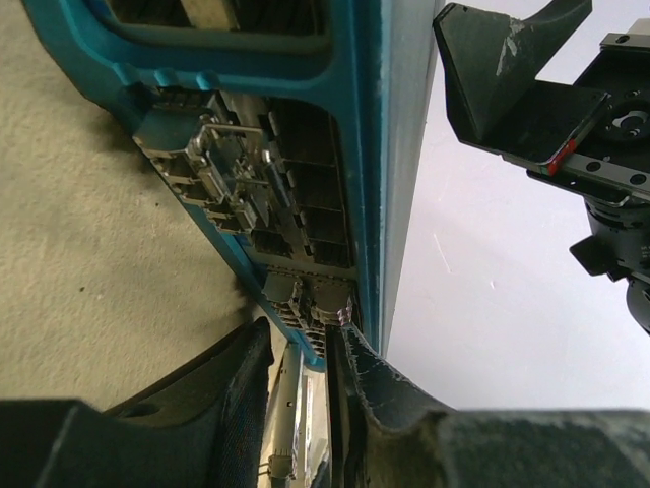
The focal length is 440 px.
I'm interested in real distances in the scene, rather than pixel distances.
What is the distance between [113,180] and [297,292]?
2.42 inches

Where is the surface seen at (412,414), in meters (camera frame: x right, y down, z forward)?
(0.015, 0.028, 0.072)

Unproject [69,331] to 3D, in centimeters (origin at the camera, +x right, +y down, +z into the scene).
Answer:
(-3.9, 1.3, 6.6)

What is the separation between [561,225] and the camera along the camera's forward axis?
0.581 m

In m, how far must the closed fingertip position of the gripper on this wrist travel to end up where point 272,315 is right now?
0.016

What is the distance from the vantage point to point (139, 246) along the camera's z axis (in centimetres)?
8.0

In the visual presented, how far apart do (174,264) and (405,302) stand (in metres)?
0.568

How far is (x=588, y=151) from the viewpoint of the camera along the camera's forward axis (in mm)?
215

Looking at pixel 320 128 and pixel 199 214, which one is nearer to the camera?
pixel 320 128

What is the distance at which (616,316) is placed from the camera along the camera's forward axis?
0.569 meters

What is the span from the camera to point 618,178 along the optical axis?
194 mm

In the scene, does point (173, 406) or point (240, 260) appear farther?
point (240, 260)

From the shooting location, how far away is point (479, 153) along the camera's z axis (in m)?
0.602

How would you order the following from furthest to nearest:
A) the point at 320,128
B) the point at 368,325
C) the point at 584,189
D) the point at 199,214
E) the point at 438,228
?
the point at 438,228
the point at 584,189
the point at 368,325
the point at 199,214
the point at 320,128

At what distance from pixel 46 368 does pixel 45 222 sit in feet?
0.071

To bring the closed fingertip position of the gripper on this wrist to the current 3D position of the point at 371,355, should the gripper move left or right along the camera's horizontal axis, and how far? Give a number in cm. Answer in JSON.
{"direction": "right", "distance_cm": 1.9}

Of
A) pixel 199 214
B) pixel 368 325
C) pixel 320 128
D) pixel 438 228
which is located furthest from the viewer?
pixel 438 228

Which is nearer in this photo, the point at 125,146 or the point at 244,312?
the point at 125,146

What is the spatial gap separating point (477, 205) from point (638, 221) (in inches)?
14.57

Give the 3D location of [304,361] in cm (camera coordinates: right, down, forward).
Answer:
(-1.0, 5.6, 20.6)

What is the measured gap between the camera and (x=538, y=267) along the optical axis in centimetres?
58.9

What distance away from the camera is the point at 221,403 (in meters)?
0.076

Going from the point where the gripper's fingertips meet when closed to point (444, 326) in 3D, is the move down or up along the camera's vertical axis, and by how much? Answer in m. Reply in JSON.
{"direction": "down", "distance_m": 0.093}

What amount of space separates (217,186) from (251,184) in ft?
0.035

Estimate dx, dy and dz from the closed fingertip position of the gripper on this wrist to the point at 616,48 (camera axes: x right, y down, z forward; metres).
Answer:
(0.161, -0.129, 0.080)

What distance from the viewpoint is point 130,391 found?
8.4 centimetres

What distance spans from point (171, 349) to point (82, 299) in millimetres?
33
